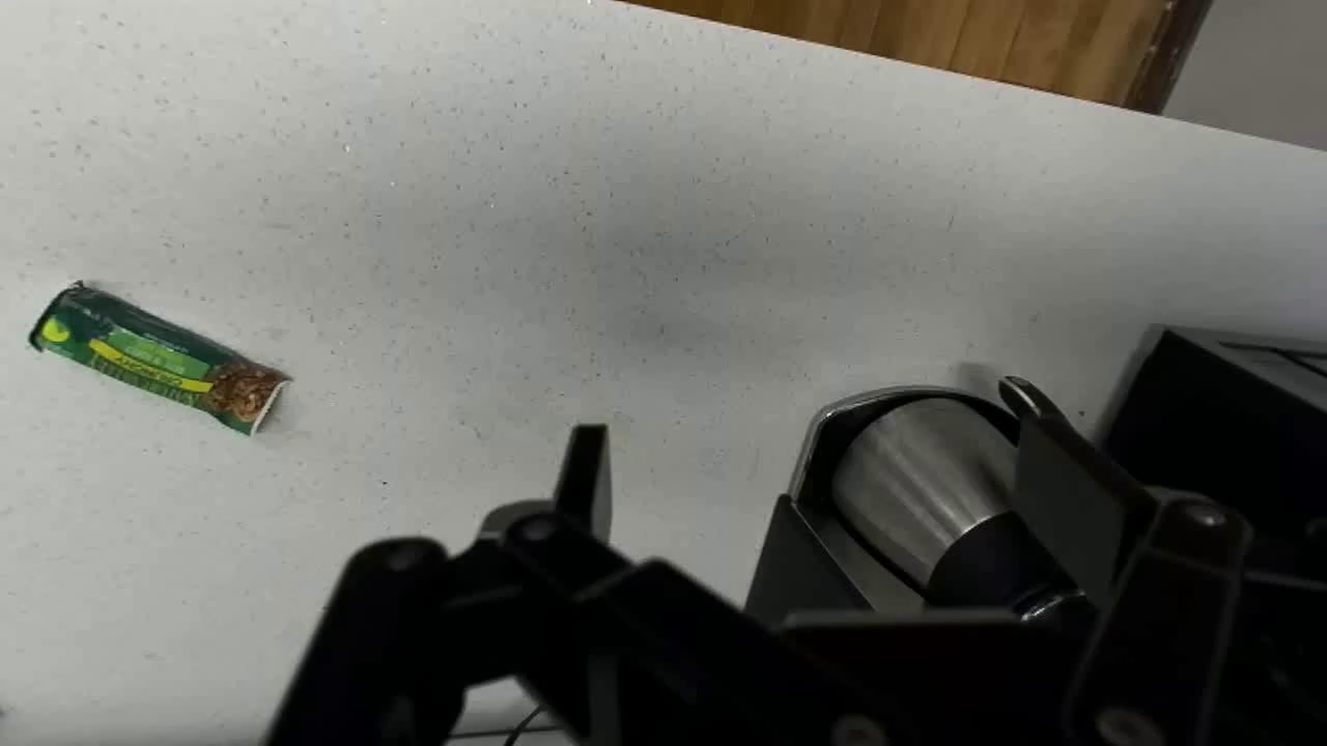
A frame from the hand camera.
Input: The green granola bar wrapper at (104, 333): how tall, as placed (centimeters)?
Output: 2.7
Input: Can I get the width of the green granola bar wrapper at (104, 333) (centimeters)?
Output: 4.2
